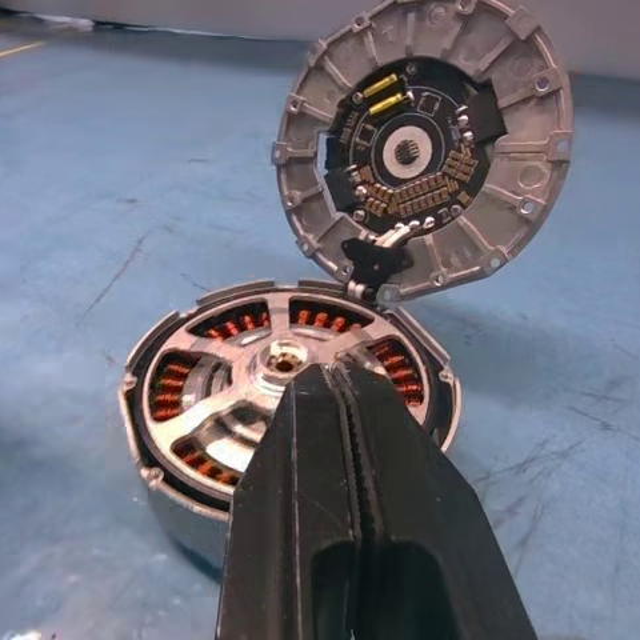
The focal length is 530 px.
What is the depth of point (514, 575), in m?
0.140
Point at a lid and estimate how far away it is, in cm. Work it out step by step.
Pixel: (423, 150)
Edges: (274, 150), (570, 150)
Apparent size = 570 − 274 = 296 px
True size ≈ 9.2 cm
Distance from the camera = focal length × true size ÷ apparent size = 530 × 9.2 ÷ 296 = 16.5 cm
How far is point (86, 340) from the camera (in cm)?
22.0
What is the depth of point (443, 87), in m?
0.159
